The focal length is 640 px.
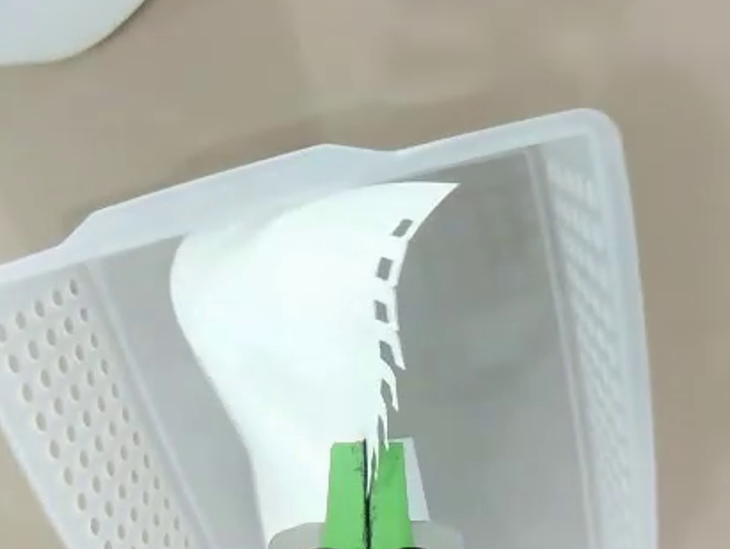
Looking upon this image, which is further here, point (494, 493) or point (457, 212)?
point (494, 493)

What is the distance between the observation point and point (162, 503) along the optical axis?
0.884 ft

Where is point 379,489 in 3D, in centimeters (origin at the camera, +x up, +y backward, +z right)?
(-4.3, -12.4, 0.3)

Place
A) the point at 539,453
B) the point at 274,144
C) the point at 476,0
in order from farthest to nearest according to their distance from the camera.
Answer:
the point at 539,453 > the point at 274,144 > the point at 476,0

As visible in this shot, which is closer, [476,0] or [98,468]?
[476,0]

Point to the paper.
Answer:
(283, 334)

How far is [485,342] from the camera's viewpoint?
24.5 cm

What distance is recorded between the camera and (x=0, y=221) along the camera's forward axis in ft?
0.845

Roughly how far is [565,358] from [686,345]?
51 millimetres

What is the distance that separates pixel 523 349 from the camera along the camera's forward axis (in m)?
0.244

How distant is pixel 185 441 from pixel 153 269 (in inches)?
3.16

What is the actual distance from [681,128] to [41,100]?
0.826ft

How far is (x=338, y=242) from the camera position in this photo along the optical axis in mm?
158

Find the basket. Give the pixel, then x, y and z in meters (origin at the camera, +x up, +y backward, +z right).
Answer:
(39, 379), at (-0.037, -0.215, -0.120)

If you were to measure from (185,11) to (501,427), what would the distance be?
0.206 metres

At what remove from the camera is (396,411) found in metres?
0.258

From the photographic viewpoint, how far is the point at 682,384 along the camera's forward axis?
0.790ft

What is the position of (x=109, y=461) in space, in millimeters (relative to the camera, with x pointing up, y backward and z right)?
(-75, -243, -105)

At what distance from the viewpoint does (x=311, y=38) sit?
222mm
